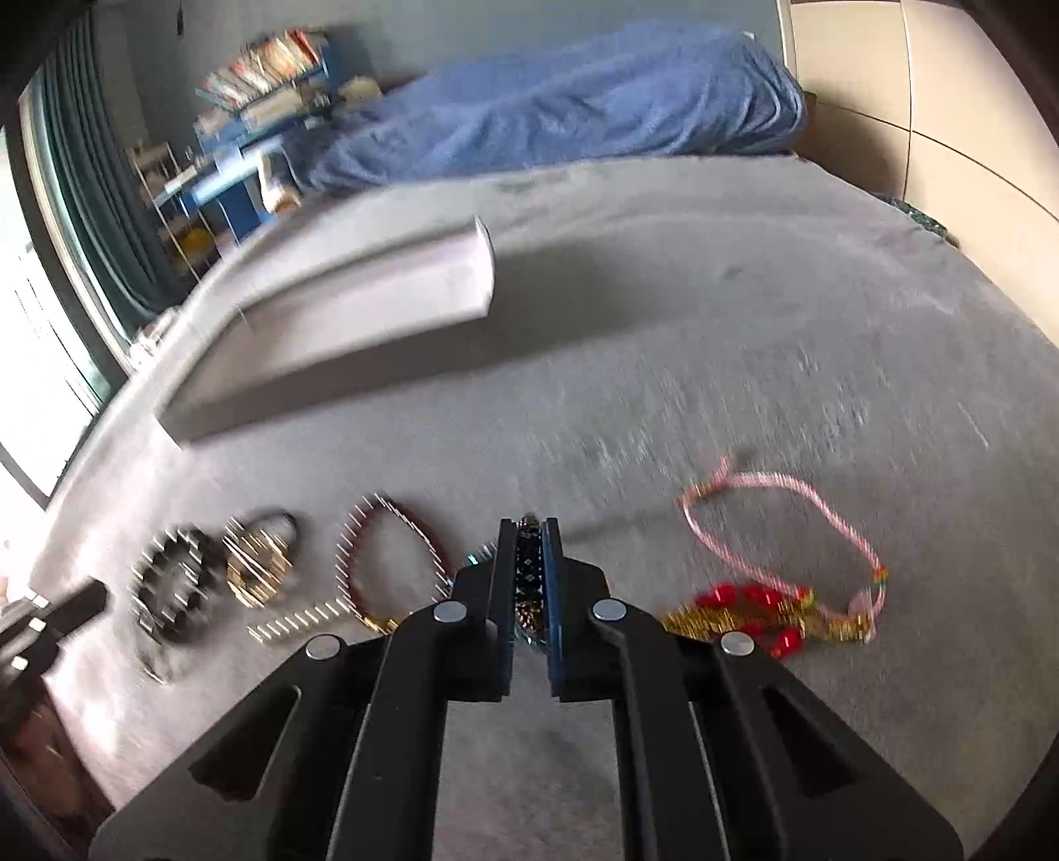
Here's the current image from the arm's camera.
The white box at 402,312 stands 3.8 cm high.
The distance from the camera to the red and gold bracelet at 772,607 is 11.6 cm.
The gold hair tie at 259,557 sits 17.2 cm from the camera.
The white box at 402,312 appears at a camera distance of 31.6 cm.
